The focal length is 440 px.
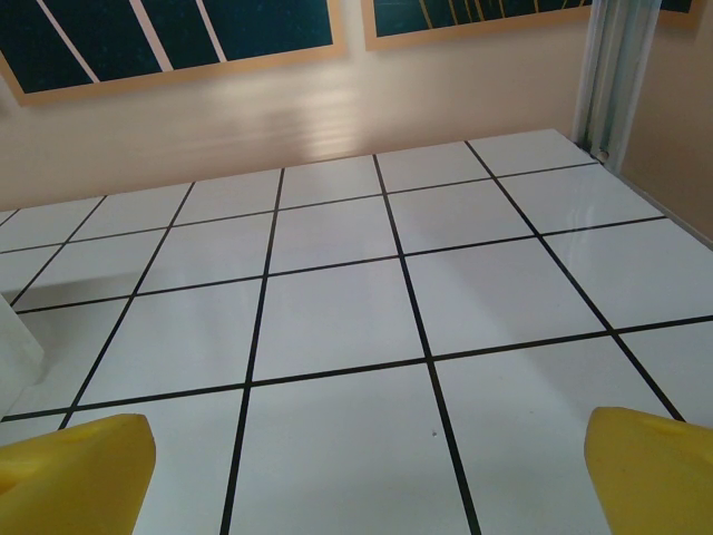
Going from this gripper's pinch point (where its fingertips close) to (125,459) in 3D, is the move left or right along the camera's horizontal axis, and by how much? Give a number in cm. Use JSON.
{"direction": "left", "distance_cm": 4.6}

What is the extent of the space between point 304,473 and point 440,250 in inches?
7.24

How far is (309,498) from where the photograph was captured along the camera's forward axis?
7.32 inches

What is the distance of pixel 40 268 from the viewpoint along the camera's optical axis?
0.375 meters

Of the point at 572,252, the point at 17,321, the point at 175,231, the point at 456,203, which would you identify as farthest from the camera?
the point at 175,231

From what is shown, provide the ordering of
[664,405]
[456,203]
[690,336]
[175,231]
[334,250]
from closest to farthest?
1. [664,405]
2. [690,336]
3. [334,250]
4. [456,203]
5. [175,231]

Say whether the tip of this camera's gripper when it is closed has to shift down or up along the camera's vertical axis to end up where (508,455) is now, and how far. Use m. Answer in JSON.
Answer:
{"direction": "down", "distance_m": 0.045}

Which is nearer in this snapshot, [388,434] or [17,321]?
[388,434]

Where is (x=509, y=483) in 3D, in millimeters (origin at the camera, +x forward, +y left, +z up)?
(180, -63, -87)

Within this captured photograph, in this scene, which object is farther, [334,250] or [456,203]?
[456,203]

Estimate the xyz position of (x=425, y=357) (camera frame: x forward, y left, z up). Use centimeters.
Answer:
(24.1, -3.8, -4.6)

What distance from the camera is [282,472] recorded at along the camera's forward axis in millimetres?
197

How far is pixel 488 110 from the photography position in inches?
18.59

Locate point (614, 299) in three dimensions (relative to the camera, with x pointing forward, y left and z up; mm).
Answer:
(257, -152, -16)

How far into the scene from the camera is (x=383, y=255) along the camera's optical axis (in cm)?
32.3

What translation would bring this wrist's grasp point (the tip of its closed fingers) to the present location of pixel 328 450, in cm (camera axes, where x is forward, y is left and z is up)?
(11.0, 1.5, -4.8)

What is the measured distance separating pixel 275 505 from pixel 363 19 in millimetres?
411

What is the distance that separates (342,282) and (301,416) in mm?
107

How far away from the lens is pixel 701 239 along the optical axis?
341 millimetres

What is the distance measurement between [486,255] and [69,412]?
0.273m

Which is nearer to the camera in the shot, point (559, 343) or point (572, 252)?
point (559, 343)

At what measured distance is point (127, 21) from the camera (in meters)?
0.402

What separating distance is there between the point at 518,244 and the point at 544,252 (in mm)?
19

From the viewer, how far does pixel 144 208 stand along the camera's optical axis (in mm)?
443

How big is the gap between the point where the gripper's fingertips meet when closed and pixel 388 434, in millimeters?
121

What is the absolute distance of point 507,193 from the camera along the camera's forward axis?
374mm
